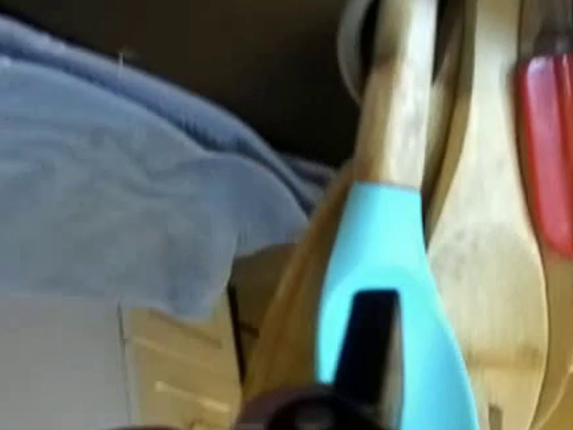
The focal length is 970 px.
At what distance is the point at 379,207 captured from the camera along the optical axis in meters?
0.28

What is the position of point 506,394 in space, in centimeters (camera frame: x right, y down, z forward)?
(7.4, 6.2, 32.3)

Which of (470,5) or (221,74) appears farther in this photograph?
(221,74)

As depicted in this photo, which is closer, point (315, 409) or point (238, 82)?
point (315, 409)

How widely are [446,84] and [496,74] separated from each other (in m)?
0.02

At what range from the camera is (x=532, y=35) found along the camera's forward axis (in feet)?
1.02

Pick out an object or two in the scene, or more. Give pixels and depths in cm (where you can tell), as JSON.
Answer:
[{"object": "pale wooden utensil", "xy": [491, 298], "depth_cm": 31.7}, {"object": "turquoise-headed spatula", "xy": [387, 271]}]

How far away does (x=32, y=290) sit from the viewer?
725 millimetres

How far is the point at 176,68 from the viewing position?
22.06 inches

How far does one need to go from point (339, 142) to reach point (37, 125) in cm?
19.2

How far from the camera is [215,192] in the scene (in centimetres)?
64.7

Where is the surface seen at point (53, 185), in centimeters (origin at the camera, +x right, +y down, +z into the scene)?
(-13.3, -1.7, 61.7)

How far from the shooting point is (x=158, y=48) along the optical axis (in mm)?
540

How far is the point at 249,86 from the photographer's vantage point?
1.924 ft

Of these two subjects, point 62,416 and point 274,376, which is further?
point 62,416

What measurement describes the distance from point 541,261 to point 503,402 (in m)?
0.05

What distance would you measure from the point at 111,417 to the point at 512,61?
173.8 cm

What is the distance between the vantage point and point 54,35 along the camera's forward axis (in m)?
0.52
